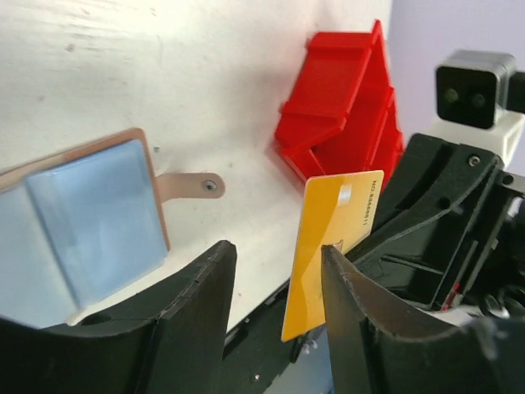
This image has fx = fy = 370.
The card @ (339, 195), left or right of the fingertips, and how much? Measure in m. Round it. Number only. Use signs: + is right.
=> 0.03
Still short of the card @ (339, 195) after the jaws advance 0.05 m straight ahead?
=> no
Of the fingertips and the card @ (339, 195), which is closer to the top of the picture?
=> the card @ (339, 195)
